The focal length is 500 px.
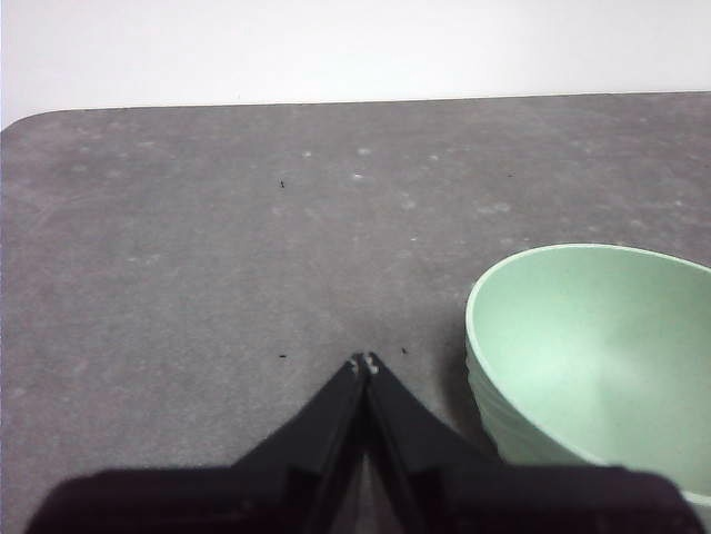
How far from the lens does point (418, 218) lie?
17.91 inches

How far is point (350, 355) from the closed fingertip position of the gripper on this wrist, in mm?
175

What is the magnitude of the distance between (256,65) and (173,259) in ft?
1.420

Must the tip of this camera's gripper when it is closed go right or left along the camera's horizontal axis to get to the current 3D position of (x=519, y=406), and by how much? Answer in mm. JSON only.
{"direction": "right", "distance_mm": 55}

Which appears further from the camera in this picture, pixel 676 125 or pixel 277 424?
pixel 676 125

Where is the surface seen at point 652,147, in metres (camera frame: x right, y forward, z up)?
(0.345, 0.607, 0.144)

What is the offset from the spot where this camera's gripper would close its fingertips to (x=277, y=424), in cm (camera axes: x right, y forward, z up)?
(-4.5, 12.9, -5.4)

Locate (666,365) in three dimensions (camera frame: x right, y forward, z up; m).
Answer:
(0.157, 0.265, -0.051)

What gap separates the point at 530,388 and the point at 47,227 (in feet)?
1.335

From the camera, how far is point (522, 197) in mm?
493

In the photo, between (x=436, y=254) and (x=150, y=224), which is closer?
(x=436, y=254)

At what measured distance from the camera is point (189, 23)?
0.680 metres

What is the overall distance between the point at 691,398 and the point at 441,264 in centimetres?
18.6

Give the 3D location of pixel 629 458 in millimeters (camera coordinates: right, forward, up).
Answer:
(127, 242, -91)

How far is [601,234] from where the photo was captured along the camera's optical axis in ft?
1.424

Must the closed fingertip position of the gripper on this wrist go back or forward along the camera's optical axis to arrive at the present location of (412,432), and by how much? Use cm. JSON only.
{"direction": "back", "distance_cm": 4.4}

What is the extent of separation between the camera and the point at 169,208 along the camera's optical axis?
1.522ft

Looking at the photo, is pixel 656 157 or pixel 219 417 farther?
pixel 656 157

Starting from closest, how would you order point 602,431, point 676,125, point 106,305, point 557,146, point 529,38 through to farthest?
point 602,431, point 106,305, point 557,146, point 676,125, point 529,38

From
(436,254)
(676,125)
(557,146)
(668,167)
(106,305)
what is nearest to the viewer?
(106,305)

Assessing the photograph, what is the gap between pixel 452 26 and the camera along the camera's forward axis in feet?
2.390

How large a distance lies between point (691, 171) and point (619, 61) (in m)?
0.331

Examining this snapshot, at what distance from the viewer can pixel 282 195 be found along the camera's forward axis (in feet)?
1.615

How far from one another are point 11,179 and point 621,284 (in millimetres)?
564

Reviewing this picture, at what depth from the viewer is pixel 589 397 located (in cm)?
27.1

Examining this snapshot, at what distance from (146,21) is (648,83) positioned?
0.762 meters

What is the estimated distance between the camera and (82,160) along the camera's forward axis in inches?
22.05
